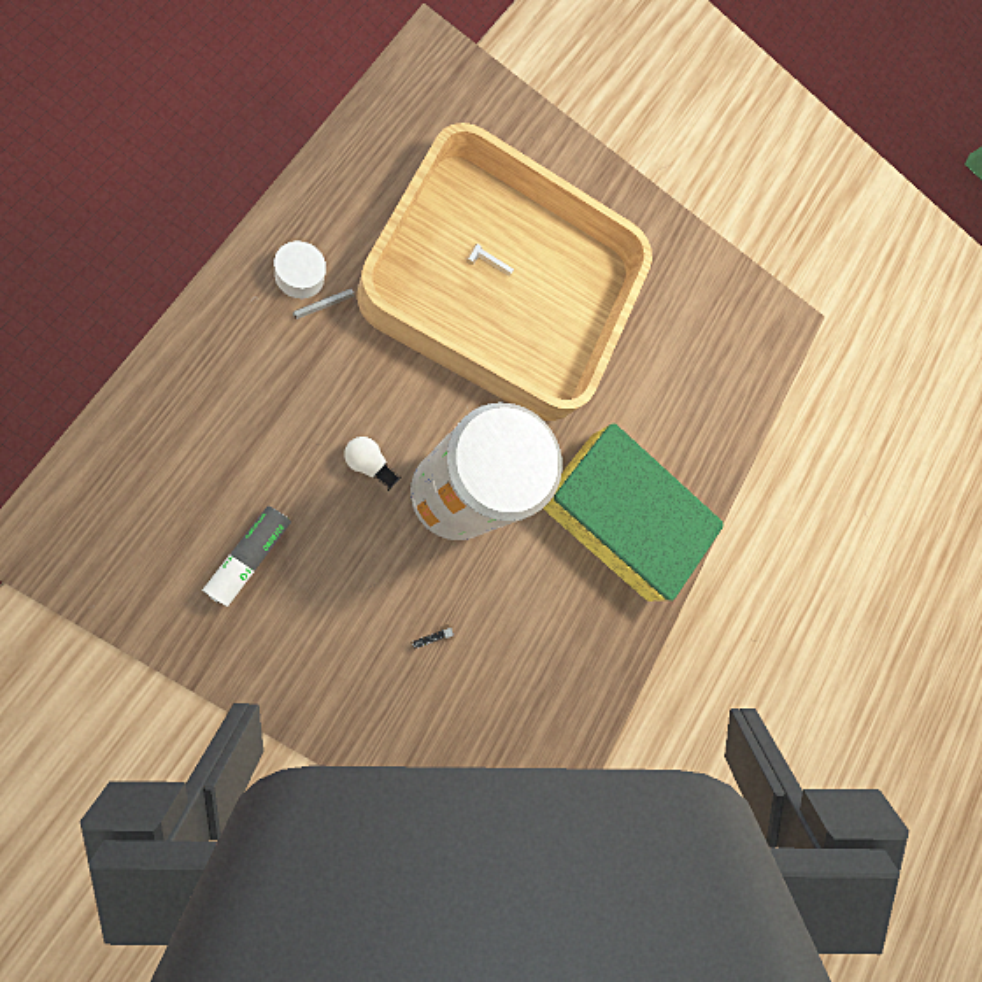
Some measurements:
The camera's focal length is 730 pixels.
Prompt: how far left or right do the fingers have to go to be in line with the can
In metres, please.
Response: 0.005 m to the left.

Prompt: Would the tool's pointing direction hit within 0.05 m of the bulb? Write 1 for yes and 0 for no.
Response: 0

Prompt: left or right of the gripper, the cap?
Response: Left.

Prompt: In gripper-forward terms, how far away is the can from the tips? In metres, please.
Response: About 0.233 m.

